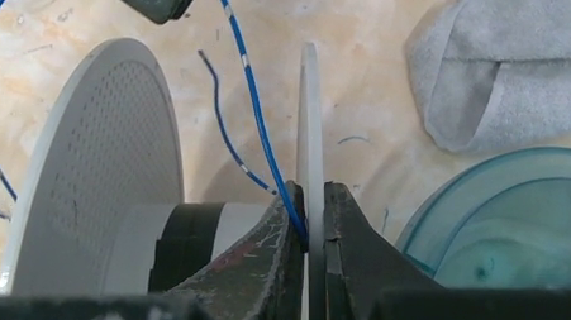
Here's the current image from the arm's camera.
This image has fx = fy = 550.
* **fingertip approach distance the pale spool at pixel (100, 152):** 1.3 cm
* **the pale spool at pixel (100, 152) lateral offset from jaws:** Left 6.3 cm
